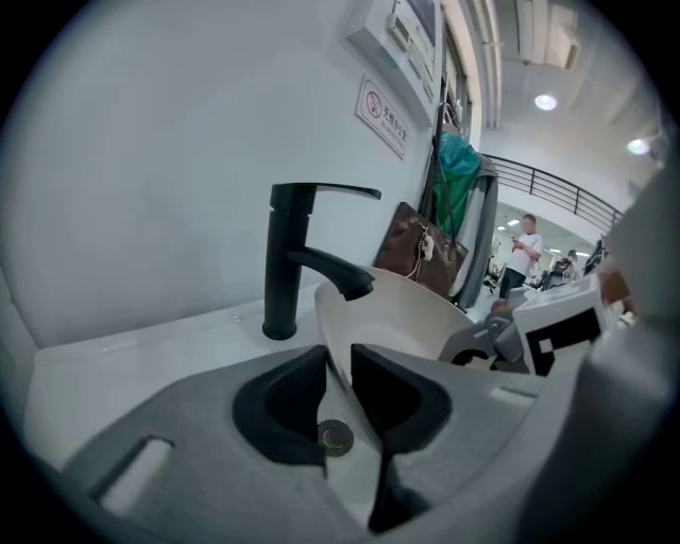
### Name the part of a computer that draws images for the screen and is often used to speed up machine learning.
The graphics processor (GPU)

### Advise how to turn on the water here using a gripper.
Gently lift the top lever

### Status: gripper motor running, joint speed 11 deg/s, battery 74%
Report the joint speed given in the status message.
11 deg/s

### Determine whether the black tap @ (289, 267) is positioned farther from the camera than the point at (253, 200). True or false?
False

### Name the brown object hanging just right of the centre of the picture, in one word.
Bag

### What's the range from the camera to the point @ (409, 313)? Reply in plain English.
26.7 centimetres.

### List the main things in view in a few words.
Tap, basin, bag, hanging clothes, wall sign, people

